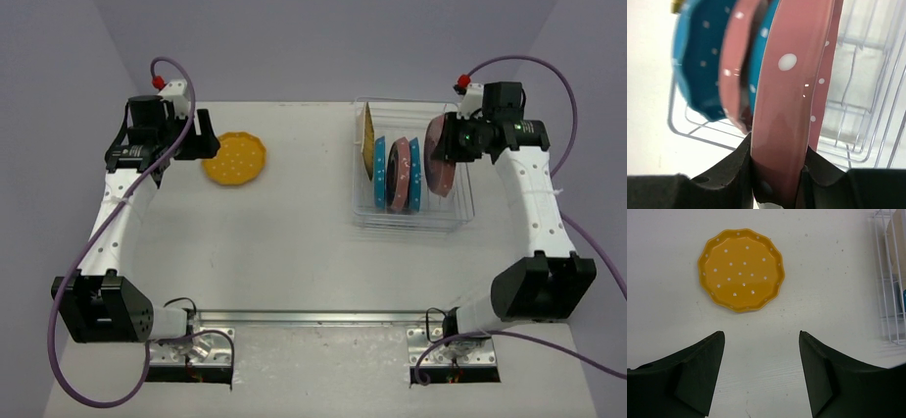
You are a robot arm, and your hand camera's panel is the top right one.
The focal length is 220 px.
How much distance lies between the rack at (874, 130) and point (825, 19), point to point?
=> Just about 13.0in.
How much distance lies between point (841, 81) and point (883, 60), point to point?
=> Just about 2.8in.
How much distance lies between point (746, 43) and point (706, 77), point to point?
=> Just about 3.7in.
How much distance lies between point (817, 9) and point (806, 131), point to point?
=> Just about 1.9in.
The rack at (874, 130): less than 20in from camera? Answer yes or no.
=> yes
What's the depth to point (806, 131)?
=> 3.4in or so.
